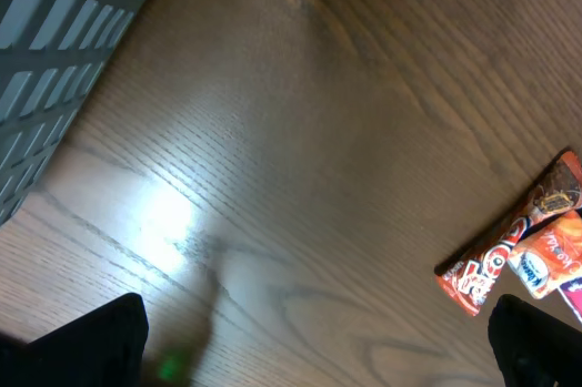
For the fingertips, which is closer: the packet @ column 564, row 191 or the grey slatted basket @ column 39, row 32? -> grey slatted basket
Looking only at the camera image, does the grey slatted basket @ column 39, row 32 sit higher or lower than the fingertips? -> higher
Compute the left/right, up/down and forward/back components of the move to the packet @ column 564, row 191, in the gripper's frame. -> right by 8.9 inches, then down by 2.9 inches, then forward by 8.6 inches
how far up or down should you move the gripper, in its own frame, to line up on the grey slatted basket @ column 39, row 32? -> up by 2.6 inches
